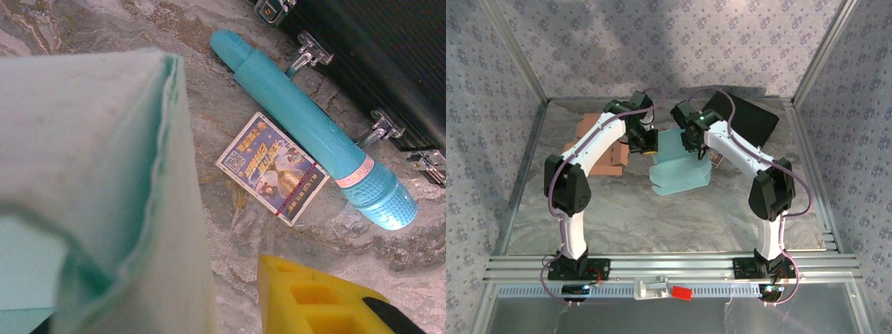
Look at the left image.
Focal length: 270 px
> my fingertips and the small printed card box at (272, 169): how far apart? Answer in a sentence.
Measured at the fingertips, my distance to the small printed card box at (272, 169) is 152 millimeters.
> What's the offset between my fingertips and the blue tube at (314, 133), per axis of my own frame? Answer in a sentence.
In gripper coordinates, the offset from the fingertips to the blue tube at (314, 133) is 75 millimeters to the right, 0 millimeters up and 150 millimeters forward.
